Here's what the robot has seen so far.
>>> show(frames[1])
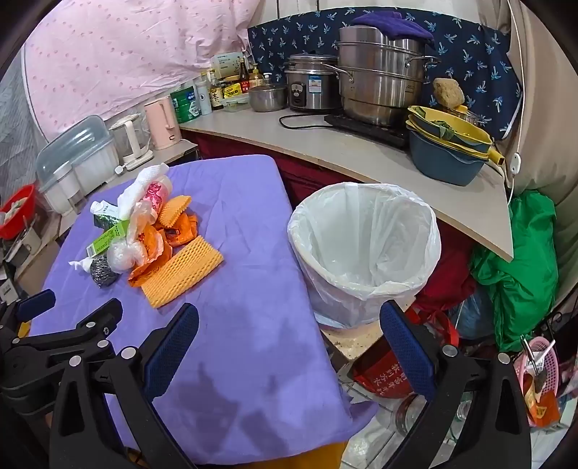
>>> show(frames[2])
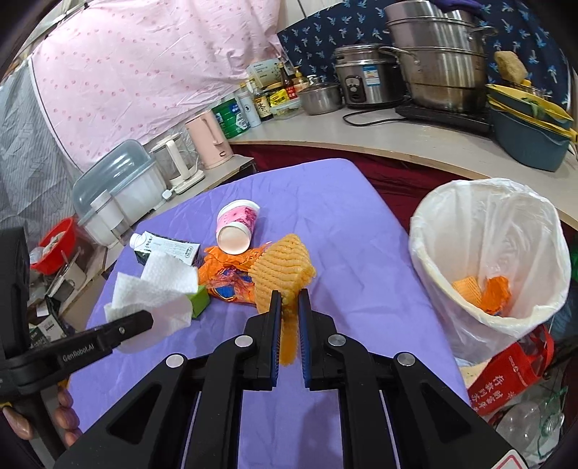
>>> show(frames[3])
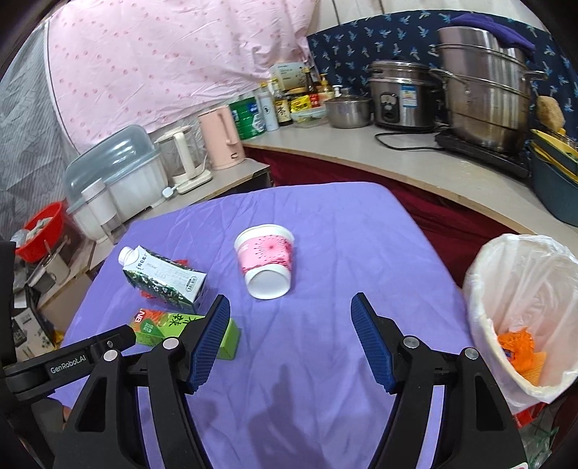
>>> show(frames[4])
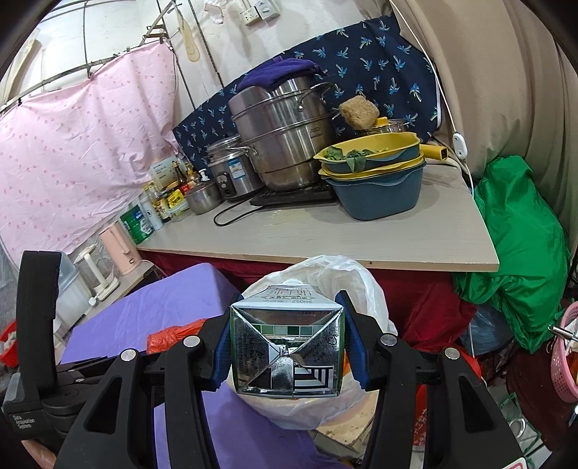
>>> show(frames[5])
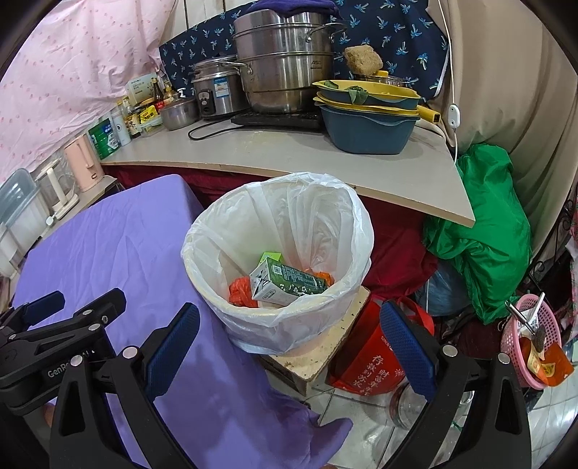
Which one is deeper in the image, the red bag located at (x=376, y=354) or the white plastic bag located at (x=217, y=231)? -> Ranking the white plastic bag located at (x=217, y=231) and the red bag located at (x=376, y=354) by depth, the farther comes out as the red bag.
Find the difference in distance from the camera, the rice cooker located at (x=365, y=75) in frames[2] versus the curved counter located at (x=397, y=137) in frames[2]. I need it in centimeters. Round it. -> The front-to-back separation from the curved counter located at (x=397, y=137) in frames[2] back to the rice cooker located at (x=365, y=75) in frames[2] is 13 centimeters.
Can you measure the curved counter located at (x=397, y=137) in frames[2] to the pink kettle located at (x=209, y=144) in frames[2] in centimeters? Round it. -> Measured in 3D, the distance from the curved counter located at (x=397, y=137) in frames[2] to the pink kettle located at (x=209, y=144) in frames[2] is 71 centimeters.
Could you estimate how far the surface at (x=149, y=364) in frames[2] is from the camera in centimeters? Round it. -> Relative to the camera, the surface at (x=149, y=364) in frames[2] sits at a depth of 23 centimeters.
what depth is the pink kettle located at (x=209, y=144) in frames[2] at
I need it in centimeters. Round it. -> The z-distance from the camera to the pink kettle located at (x=209, y=144) in frames[2] is 82 centimeters.
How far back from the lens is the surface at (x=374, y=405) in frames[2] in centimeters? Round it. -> Looking through the camera, the surface at (x=374, y=405) in frames[2] is about 4 centimeters away.
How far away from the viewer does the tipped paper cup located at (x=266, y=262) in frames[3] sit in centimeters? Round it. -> The distance between the lens and the tipped paper cup located at (x=266, y=262) in frames[3] is 26 centimeters.
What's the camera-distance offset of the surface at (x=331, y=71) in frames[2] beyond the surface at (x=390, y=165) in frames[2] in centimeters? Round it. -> Compared with the surface at (x=390, y=165) in frames[2], the surface at (x=331, y=71) in frames[2] is farther from the lens by 49 centimeters.
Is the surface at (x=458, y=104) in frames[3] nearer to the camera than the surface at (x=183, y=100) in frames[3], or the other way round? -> The surface at (x=183, y=100) in frames[3] and the surface at (x=458, y=104) in frames[3] differ in depth, and the closer of them is the surface at (x=458, y=104) in frames[3].
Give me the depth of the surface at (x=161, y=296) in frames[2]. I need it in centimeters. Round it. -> The camera is separated from the surface at (x=161, y=296) in frames[2] by 17 centimeters.
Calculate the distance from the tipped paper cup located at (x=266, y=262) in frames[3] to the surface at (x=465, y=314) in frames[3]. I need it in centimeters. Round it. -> Measured in 3D, the distance from the tipped paper cup located at (x=266, y=262) in frames[3] to the surface at (x=465, y=314) in frames[3] is 25 centimeters.
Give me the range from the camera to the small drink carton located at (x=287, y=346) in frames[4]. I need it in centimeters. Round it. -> The range from the camera to the small drink carton located at (x=287, y=346) in frames[4] is 8 centimeters.
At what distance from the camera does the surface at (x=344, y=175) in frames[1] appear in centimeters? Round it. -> From where the picture was taken, the surface at (x=344, y=175) in frames[1] is about 50 centimeters away.
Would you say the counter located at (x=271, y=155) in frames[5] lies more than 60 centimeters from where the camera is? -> Nope.
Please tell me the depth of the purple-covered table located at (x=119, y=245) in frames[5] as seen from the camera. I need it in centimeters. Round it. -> Looking through the camera, the purple-covered table located at (x=119, y=245) in frames[5] is about 33 centimeters away.
